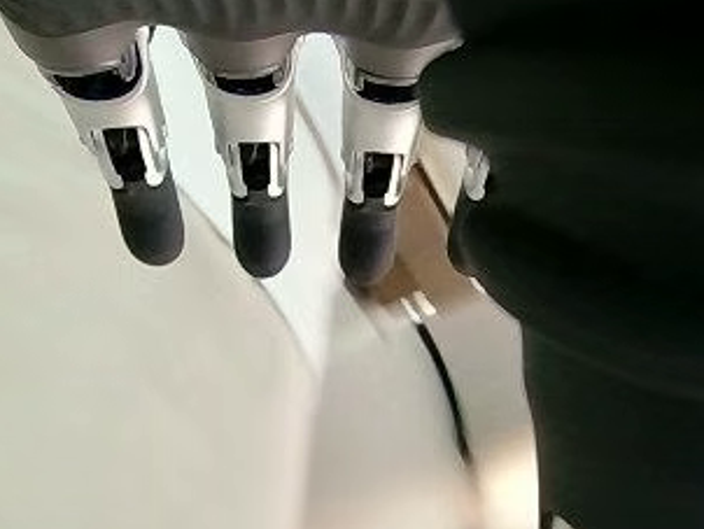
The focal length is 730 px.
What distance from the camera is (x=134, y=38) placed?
0.374 ft

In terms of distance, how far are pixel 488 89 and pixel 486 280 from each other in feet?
0.05

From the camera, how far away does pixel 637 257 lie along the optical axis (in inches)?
2.21

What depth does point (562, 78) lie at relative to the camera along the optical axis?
56 millimetres

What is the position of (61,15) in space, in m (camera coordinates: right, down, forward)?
(-0.036, -0.031, 0.098)

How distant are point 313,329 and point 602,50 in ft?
2.41

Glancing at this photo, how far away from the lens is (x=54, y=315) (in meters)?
0.41

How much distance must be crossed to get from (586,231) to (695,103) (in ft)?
0.04

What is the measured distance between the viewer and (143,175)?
0.517 feet

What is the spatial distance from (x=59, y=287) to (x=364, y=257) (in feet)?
0.95

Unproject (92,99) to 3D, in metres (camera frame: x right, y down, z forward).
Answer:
(-0.044, -0.027, 0.129)

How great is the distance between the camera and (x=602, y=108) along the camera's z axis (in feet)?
0.18

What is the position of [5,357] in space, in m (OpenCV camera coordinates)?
(-0.179, 0.048, 0.367)

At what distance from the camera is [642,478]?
0.06 meters

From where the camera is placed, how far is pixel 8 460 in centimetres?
34.6

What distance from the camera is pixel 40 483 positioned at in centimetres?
35.8
